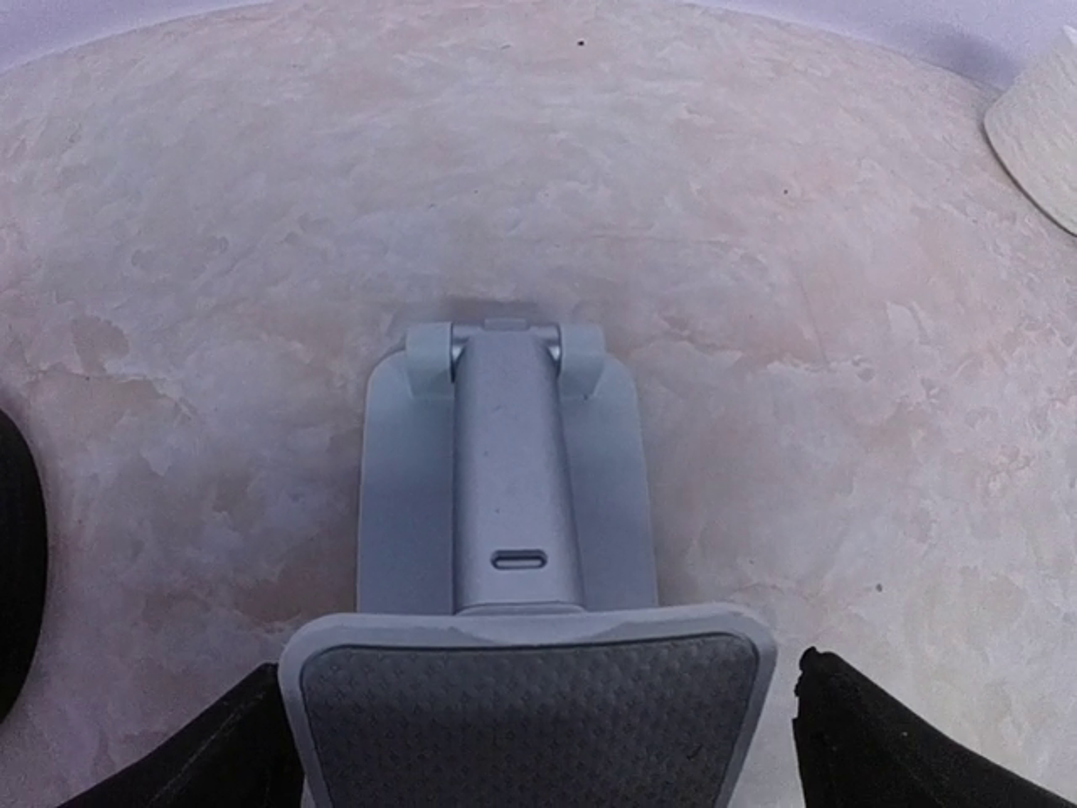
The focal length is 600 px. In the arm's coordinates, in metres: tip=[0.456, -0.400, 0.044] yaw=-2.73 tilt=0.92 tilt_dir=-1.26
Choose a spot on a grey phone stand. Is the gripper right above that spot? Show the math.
Grey phone stand: at (507, 507)
Where the gripper would land: (547, 699)
Error right in the picture ≈ -0.008 m
Error up in the picture ≈ 0.033 m
Picture right, in the arm's axes = (cos(yaw), sin(yaw)) = (cos(-2.73), sin(-2.73)) = (-0.916, -0.400)
Picture up, in the arm's axes = (-sin(yaw), cos(yaw)) = (0.400, -0.916)
Move = error right × picture right + error up × picture up = -0.008 × (-0.916, -0.400) + 0.033 × (0.400, -0.916) = (0.021, -0.027) m
Goal = tip + move = (0.456, -0.400) + (0.021, -0.027) = (0.477, -0.427) m
Distance to move = √(0.021² + (-0.027)²) = 0.034 m
Lined up (within 0.02 m)? 0.034 ≥ 0.02, so no
